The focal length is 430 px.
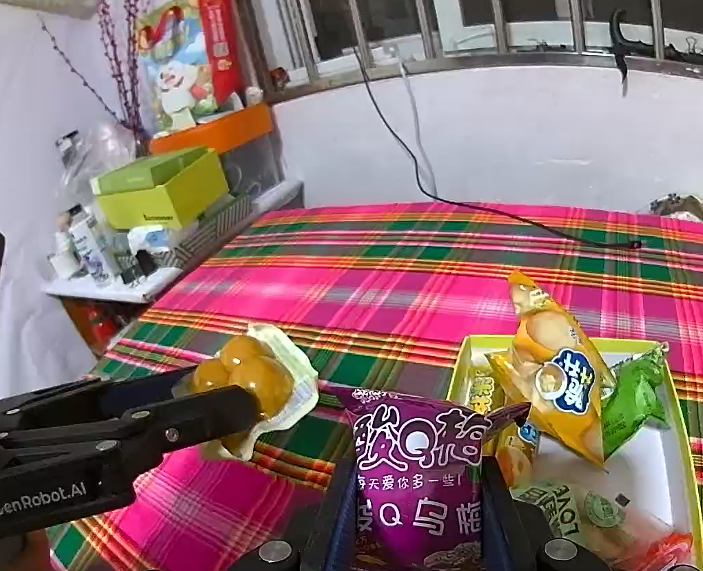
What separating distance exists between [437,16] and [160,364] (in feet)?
2.617

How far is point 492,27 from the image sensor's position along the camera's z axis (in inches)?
27.14

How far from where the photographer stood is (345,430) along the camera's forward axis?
0.306 meters

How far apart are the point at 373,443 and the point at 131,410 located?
0.297 feet

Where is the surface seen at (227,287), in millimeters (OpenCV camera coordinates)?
(-175, -1, 578)

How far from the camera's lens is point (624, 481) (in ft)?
0.655

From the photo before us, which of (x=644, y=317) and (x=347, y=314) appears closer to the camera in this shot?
(x=644, y=317)

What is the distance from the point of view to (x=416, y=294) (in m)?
0.438

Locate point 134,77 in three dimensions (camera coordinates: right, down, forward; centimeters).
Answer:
(-60.8, -59.2, 96.0)

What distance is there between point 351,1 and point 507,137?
1.419 feet

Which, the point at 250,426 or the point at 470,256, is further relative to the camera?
the point at 470,256

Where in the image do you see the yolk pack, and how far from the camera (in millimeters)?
(251,380), 176 millimeters

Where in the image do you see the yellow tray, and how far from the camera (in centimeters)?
(680, 444), 18.3 centimeters

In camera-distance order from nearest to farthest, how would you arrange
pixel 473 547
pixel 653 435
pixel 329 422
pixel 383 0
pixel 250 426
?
pixel 473 547, pixel 250 426, pixel 653 435, pixel 329 422, pixel 383 0

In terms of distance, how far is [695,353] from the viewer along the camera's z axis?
26.6 centimetres

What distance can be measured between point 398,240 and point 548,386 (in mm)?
376

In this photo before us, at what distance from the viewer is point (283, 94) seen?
93.8cm

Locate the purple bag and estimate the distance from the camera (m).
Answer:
(416, 483), 0.096 m

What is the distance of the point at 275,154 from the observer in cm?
101.2

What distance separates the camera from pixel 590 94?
1.983 ft
